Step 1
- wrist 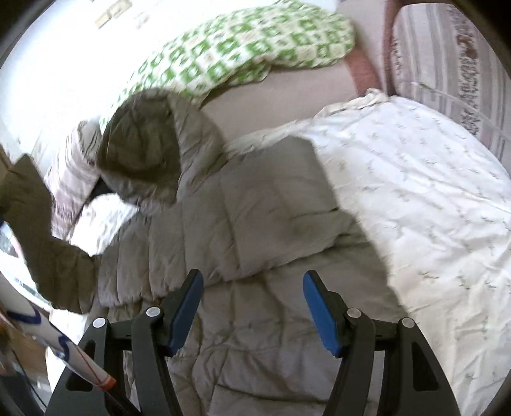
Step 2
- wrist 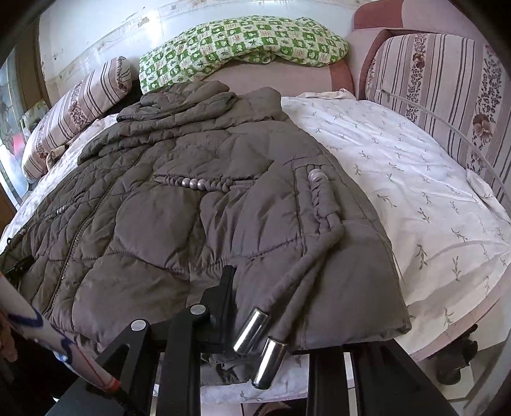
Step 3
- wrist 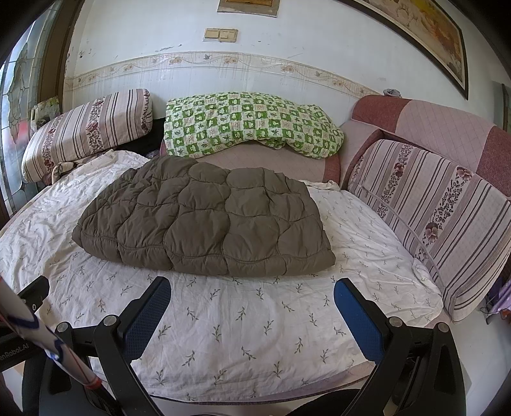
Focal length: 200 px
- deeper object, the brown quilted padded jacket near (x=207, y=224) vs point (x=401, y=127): Point (x=401, y=127).
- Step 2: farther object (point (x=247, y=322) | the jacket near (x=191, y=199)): The jacket near (x=191, y=199).
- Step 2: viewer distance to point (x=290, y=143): 21.2 cm.
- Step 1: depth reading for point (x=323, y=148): 33.6 cm.
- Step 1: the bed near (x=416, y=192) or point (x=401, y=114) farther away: Point (x=401, y=114).
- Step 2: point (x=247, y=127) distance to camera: 30.1 cm.
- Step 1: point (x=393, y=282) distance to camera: 15.9 cm.
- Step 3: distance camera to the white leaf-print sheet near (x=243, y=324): 22.8 cm.
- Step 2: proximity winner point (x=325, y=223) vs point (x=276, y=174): Point (x=325, y=223).
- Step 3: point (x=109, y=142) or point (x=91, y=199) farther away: Point (x=109, y=142).
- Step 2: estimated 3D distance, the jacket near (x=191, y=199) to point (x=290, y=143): 12.2 cm.
